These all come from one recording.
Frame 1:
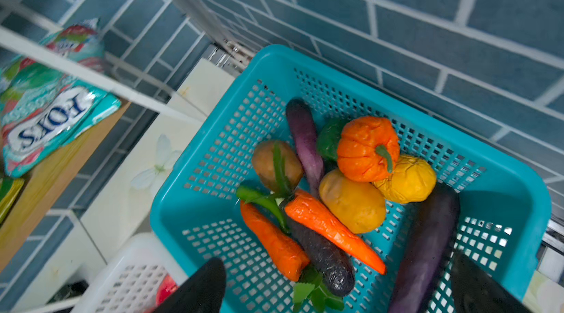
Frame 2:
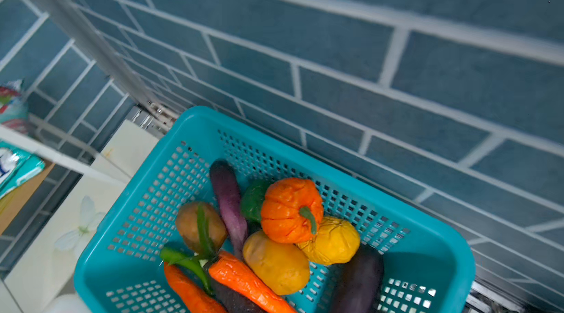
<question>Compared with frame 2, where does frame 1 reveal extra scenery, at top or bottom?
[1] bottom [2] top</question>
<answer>[1] bottom</answer>
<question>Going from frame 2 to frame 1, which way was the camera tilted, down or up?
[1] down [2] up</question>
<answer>[1] down</answer>
